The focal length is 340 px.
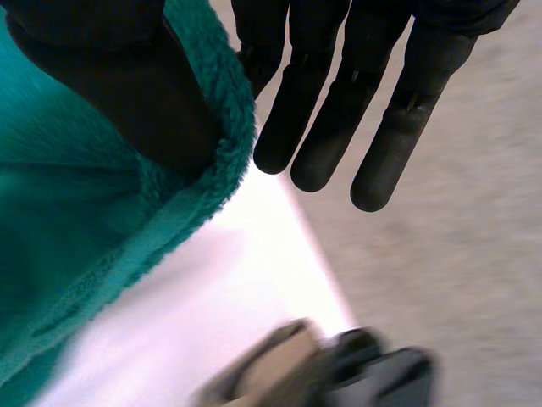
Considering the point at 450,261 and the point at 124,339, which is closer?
the point at 124,339

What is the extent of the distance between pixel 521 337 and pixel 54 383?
2.128ft

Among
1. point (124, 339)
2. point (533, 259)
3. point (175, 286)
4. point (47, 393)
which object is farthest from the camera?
point (533, 259)

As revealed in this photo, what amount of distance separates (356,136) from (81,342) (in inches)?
20.13

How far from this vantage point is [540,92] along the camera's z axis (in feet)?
1.55

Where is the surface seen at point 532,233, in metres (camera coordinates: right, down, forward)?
(0.406, 0.050, 0.507)

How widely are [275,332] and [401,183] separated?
1.087ft

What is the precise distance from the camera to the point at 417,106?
4.58 inches

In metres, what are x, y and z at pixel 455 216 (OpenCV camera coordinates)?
(0.311, 0.026, 0.552)

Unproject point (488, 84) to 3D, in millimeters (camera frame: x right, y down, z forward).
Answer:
(332, -176, 499)

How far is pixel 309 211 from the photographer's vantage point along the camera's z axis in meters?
0.67

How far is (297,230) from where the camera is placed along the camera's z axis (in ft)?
2.12

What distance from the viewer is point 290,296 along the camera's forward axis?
0.53m

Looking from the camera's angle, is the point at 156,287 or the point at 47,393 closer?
the point at 47,393

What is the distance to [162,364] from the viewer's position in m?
0.30

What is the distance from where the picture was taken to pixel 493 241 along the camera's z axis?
1.748ft

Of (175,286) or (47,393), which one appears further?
(175,286)

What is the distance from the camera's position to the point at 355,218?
629 mm

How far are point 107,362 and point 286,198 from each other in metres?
0.45

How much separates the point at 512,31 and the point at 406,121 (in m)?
0.52

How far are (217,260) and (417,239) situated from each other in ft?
1.20

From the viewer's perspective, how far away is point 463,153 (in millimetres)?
530

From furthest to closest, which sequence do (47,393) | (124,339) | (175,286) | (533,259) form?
(533,259) > (175,286) > (124,339) > (47,393)
